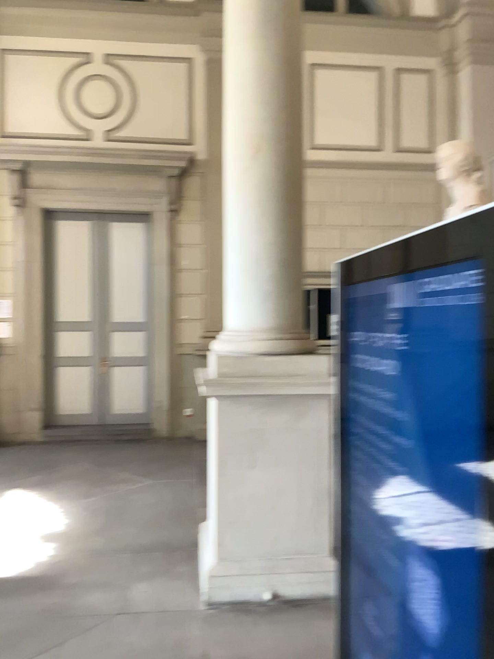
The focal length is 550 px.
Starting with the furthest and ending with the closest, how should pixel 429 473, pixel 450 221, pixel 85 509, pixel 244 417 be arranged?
pixel 85 509 > pixel 244 417 > pixel 429 473 > pixel 450 221

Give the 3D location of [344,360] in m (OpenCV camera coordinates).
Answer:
(0.23, 0.09, 1.27)

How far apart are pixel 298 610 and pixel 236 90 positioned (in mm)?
3137

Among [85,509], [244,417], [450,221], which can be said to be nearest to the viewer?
[450,221]

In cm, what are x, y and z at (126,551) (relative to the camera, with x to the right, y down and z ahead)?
(-86, 164, 393)

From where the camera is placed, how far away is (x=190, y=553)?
3.93 metres

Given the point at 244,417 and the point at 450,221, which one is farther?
the point at 244,417

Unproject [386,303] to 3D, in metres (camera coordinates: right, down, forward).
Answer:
(0.27, -0.04, 1.05)

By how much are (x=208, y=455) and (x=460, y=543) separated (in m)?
2.60

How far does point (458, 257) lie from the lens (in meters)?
0.79

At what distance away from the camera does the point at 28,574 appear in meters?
3.58

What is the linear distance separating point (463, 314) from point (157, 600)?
3.11m

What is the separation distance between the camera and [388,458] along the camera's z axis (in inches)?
40.8

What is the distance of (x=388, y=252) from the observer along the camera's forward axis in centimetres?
100

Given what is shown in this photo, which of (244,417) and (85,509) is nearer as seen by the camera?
(244,417)

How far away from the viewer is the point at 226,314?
3.44 meters

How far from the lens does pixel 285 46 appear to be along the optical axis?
3500 millimetres

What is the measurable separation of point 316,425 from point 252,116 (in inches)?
76.8

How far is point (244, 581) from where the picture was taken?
325cm

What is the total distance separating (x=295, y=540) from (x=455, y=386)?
2799 millimetres

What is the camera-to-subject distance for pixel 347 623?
4.03 feet

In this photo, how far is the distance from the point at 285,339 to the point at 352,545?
2.25m
